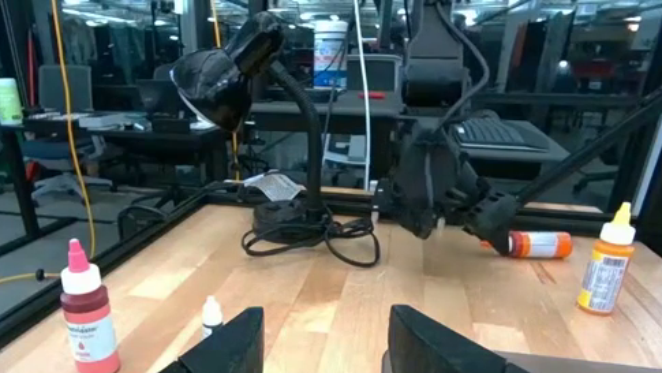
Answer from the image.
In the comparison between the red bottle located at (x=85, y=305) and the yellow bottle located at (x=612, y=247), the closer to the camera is the red bottle.
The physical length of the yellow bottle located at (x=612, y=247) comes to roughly 11.7 cm.
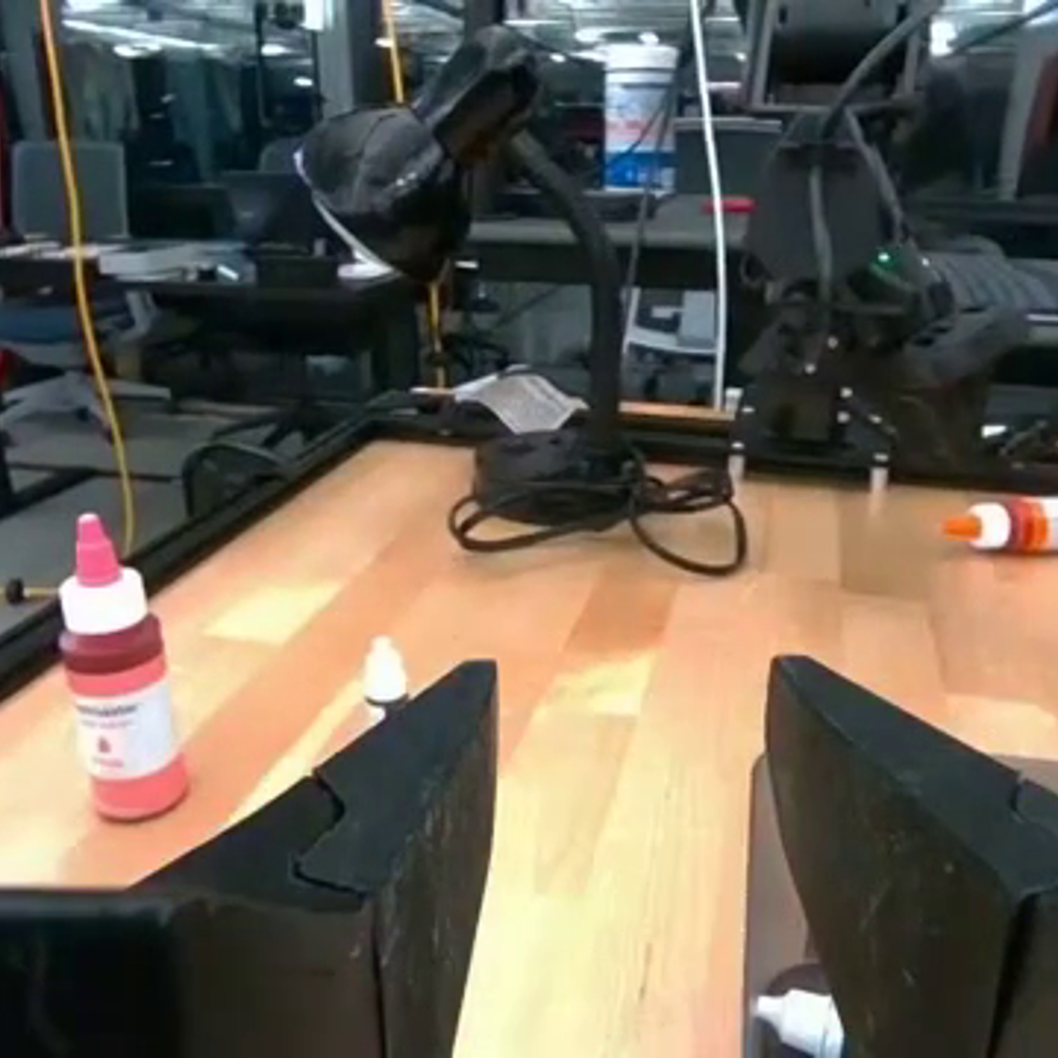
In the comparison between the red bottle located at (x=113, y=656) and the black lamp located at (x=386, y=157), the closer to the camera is the red bottle.
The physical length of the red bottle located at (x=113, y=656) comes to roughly 11.9 cm.
